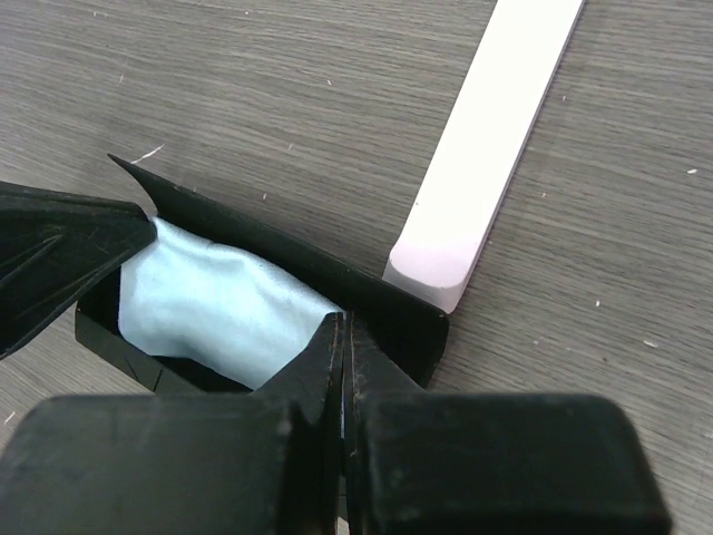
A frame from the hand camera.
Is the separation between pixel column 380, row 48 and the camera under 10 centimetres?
No
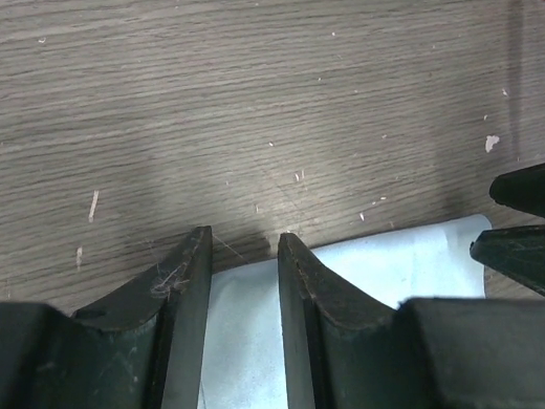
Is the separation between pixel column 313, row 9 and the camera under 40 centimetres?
Yes
